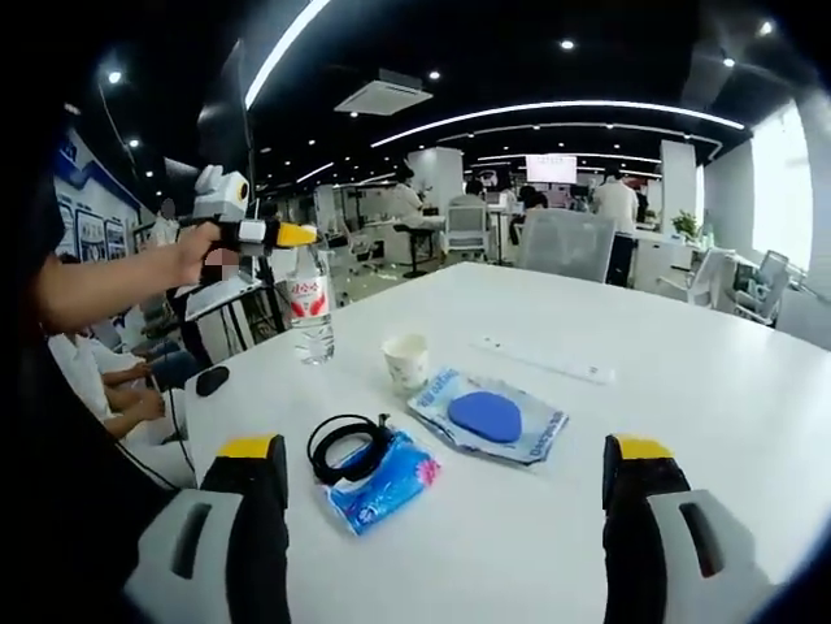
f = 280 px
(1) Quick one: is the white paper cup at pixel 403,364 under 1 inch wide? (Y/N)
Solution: N.
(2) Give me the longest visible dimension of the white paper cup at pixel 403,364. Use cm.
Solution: 9.7 centimetres.
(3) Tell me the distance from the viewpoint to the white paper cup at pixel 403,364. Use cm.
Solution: 40.3 centimetres.
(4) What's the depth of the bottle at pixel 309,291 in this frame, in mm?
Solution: 306 millimetres.
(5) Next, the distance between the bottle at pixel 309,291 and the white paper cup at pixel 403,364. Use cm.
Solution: 17.4 centimetres.
